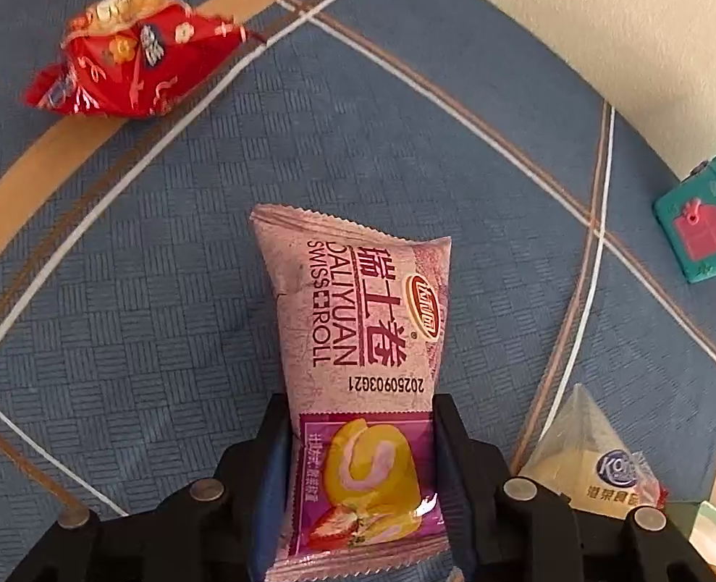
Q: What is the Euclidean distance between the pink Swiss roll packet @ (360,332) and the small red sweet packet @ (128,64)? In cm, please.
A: It comes to 11.6 centimeters.
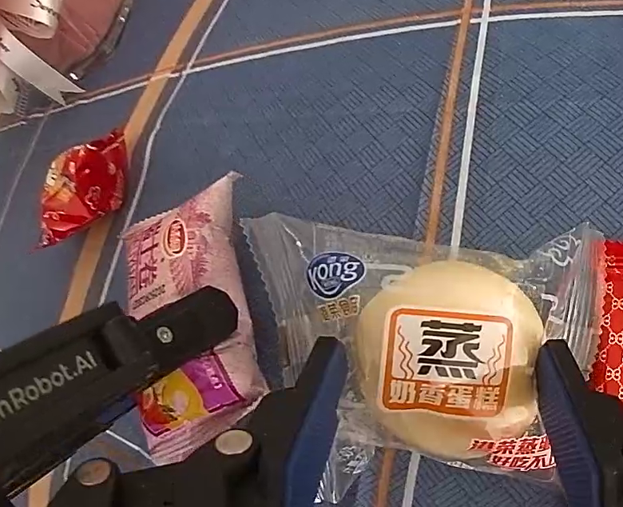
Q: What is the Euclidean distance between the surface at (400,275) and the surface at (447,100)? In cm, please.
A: It comes to 10.7 centimeters.
